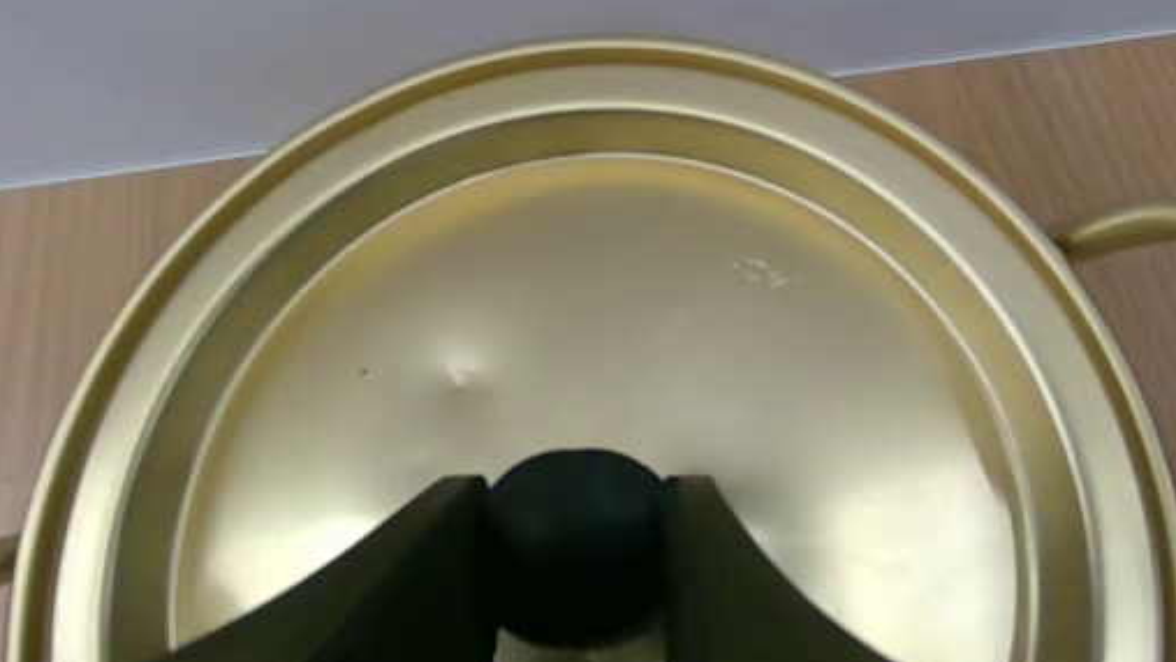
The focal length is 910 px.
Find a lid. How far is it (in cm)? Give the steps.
Position in the image: (688, 260)
Endpoints: (105, 345), (1158, 470)
Apparent size = √((1158 − 105)² + (470 − 345)²) = 1060 px
Physical size ≈ 15.9 cm
Depth = focal length × physical size / apparent size = 910 × 15.9 / 1060 = 13.7 cm
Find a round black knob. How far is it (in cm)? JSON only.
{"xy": [559, 602], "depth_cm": 11.8}
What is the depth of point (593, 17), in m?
0.204
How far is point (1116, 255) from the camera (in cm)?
21.5
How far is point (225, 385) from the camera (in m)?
0.142
